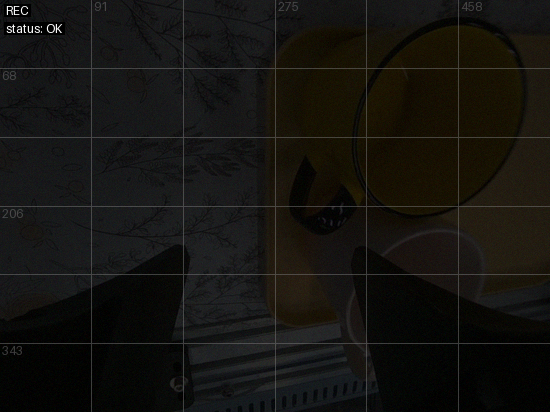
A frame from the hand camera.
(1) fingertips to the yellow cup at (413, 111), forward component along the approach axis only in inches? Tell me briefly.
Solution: 4.3 inches from the fingertips.
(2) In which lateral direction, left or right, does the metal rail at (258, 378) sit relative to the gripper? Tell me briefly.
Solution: Going by the photo, left.
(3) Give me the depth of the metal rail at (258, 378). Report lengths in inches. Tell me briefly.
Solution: Depth: 12.1 inches.
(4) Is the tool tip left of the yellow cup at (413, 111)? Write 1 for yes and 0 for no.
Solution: 1
